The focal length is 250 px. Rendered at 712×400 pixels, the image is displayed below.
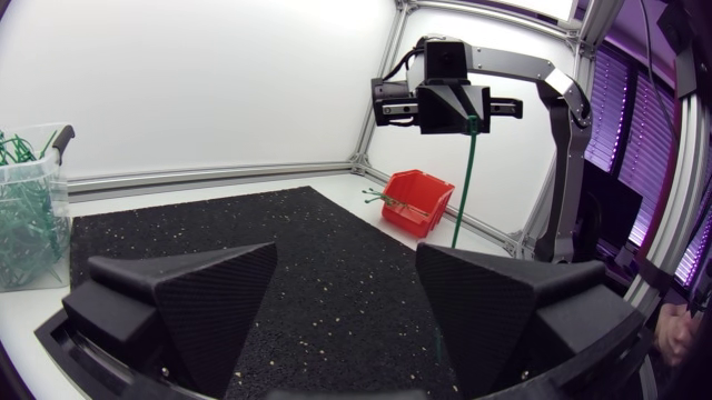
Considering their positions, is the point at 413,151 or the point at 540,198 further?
the point at 413,151

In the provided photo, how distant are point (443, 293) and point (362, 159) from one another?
0.951 metres

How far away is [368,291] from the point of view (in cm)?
36.3

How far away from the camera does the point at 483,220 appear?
2.533ft

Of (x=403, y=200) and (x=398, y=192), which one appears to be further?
(x=403, y=200)

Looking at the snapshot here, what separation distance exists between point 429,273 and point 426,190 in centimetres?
71.9

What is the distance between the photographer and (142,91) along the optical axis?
366 mm

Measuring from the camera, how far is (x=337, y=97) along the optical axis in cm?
83.0

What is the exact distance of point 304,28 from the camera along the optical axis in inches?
23.73

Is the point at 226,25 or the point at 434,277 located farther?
the point at 226,25

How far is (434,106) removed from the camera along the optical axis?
0.741 ft

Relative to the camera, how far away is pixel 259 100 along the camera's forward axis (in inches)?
24.05

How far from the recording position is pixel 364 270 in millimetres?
414

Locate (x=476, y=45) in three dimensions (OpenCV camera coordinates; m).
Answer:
(0.467, -0.487, 0.716)

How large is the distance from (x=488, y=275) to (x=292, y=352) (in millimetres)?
253

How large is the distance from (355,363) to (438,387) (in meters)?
0.108

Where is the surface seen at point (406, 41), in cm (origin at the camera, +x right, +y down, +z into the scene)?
(24.4, -55.9, 87.8)
